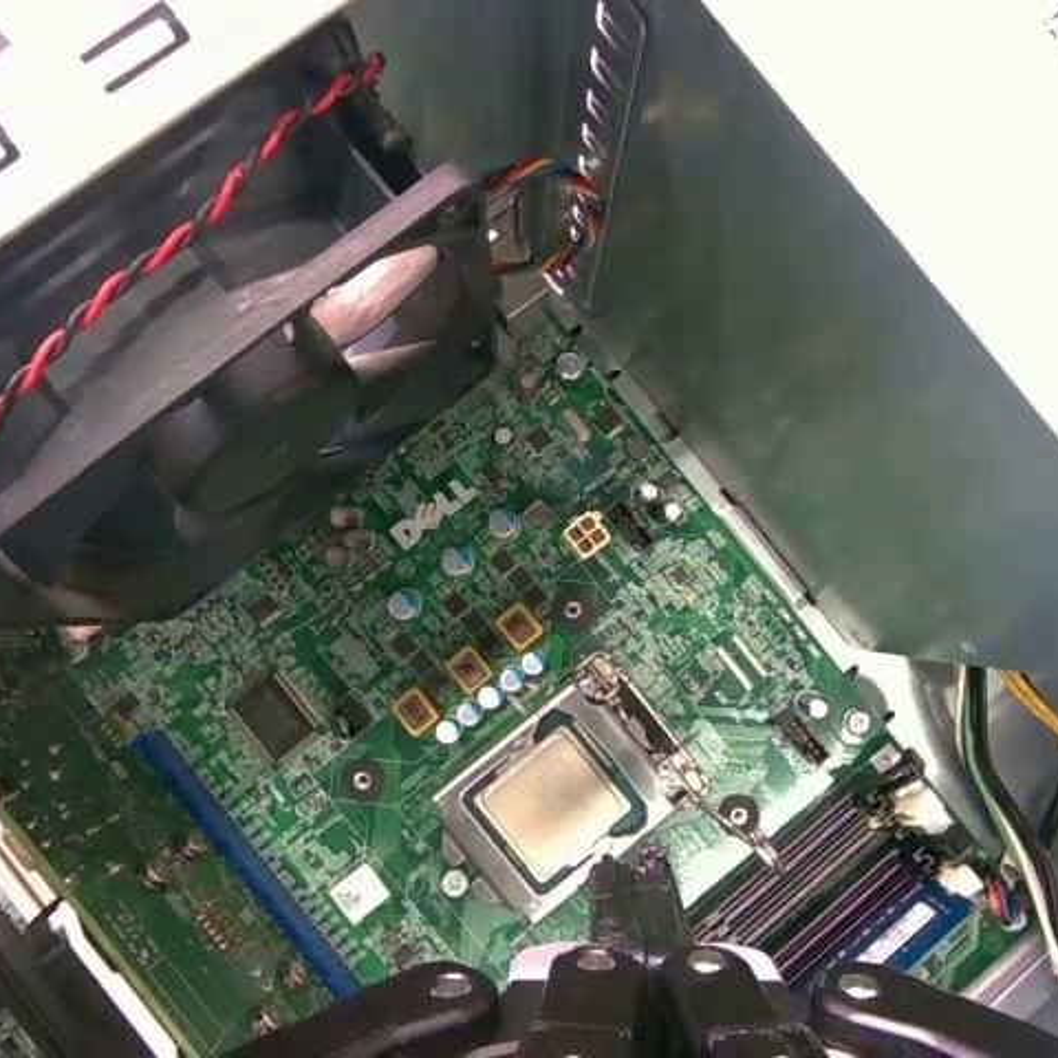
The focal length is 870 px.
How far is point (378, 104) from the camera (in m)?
0.114
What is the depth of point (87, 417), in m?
0.104
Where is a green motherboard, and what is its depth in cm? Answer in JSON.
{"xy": [369, 699], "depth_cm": 24.5}
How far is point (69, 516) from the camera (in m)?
0.131
